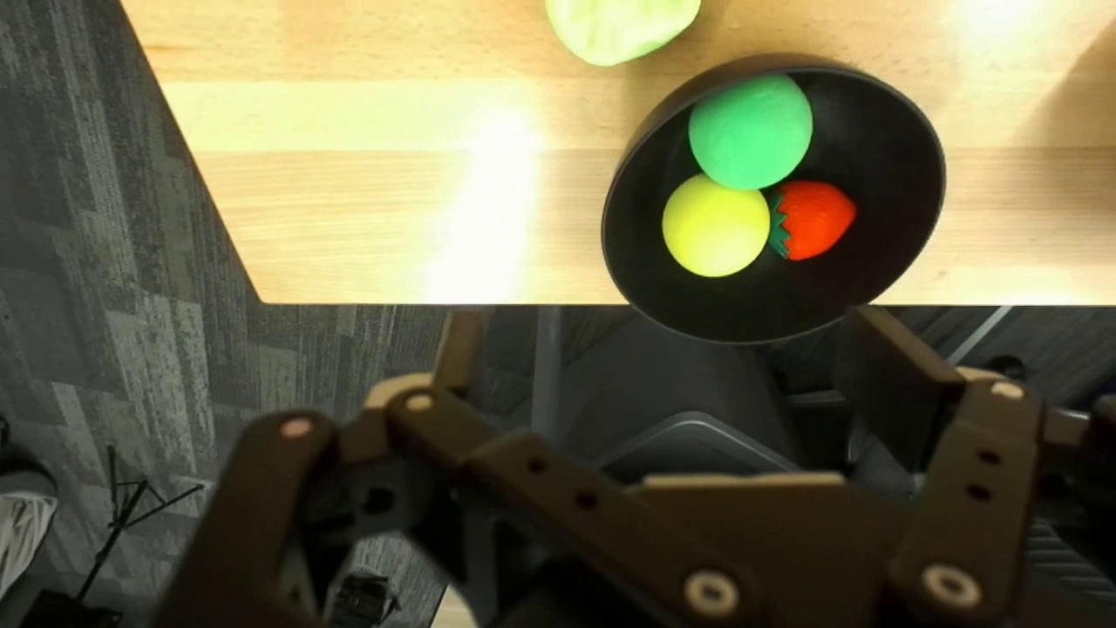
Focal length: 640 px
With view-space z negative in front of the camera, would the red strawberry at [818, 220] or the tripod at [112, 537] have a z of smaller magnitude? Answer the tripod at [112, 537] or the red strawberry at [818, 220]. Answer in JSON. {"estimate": "the red strawberry"}
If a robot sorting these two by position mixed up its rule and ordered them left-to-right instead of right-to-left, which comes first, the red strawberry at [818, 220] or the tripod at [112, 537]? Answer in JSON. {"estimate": "the tripod"}
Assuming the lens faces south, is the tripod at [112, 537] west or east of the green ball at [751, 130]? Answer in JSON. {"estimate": "east"}
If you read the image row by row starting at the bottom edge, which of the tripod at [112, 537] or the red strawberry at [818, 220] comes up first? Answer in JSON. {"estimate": "the tripod"}
